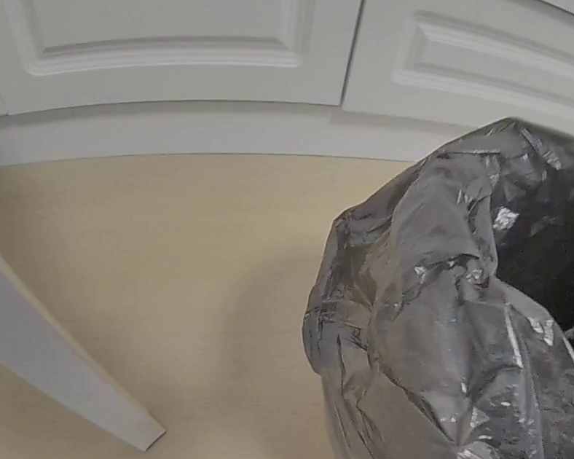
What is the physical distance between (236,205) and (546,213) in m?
0.354

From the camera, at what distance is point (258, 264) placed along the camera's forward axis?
401 millimetres

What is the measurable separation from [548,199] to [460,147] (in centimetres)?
4.9

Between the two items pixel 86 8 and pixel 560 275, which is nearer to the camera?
pixel 560 275

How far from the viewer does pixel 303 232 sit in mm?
432

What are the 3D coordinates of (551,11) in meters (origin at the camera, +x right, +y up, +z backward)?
(0.274, 0.257, -0.334)

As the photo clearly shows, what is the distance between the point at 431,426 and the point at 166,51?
16.75 inches

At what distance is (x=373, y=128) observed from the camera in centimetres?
48.2

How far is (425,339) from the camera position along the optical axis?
0.085m

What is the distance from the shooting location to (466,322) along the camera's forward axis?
0.273 ft

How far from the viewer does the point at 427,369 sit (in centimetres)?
8.1

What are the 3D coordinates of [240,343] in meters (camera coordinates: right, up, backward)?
(-0.045, -0.103, -0.340)

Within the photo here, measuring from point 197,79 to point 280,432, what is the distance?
0.368 metres

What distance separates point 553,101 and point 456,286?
49.9 cm

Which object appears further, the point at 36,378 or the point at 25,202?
the point at 25,202

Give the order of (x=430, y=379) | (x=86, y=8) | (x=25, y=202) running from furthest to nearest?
(x=25, y=202), (x=86, y=8), (x=430, y=379)

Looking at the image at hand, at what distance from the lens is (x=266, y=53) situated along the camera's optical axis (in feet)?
1.311

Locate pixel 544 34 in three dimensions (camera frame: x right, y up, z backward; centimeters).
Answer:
(28.2, 24.0, -35.9)

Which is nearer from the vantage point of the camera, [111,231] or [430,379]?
[430,379]

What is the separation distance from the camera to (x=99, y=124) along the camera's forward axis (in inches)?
17.87

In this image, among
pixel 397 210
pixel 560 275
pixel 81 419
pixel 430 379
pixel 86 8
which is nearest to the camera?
pixel 430 379

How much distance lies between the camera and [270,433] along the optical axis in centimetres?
28.6

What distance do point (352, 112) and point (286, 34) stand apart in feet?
0.422
